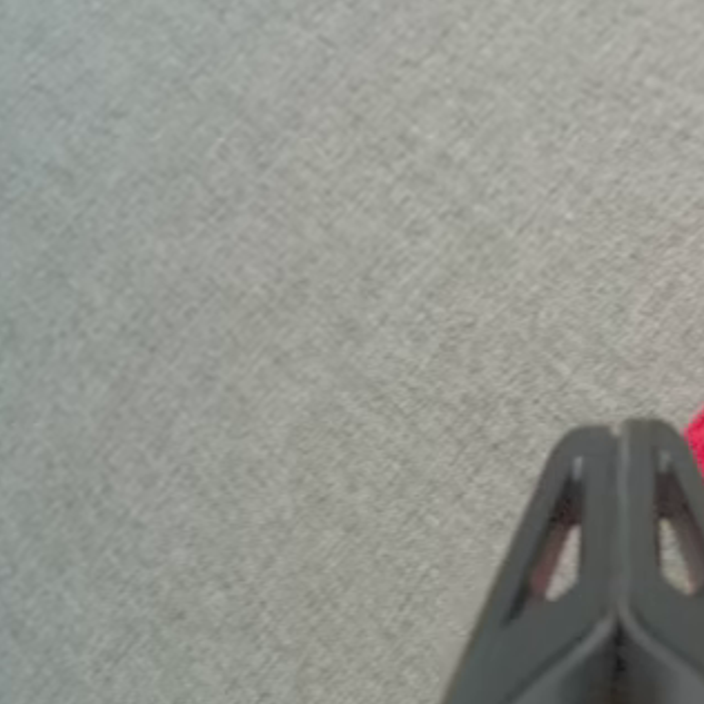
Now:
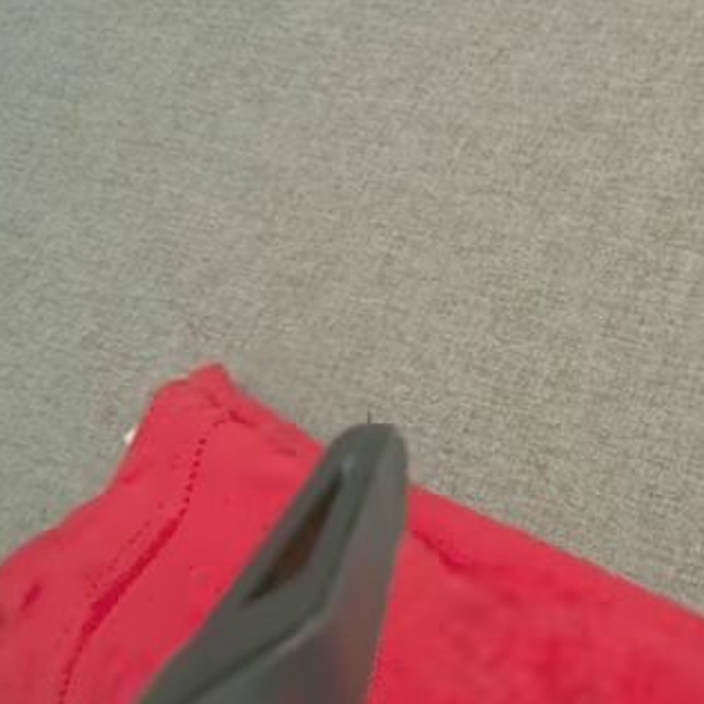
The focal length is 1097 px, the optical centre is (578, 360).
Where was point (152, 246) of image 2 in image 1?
out of view
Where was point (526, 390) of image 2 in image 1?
out of view
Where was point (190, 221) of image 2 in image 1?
out of view
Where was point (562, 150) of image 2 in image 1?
out of view
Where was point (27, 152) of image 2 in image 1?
out of view
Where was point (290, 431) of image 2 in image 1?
out of view
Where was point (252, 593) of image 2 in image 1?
on the gripper
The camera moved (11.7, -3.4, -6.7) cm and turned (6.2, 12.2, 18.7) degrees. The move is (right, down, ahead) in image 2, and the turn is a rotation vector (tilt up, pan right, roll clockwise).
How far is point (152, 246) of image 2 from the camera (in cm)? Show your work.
Same point in image 1: out of view, so can't triangulate
Estimated depth ~ 29.3 cm
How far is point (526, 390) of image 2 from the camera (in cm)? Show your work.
Same point in image 1: out of view, so can't triangulate
Estimated depth ~ 24.5 cm
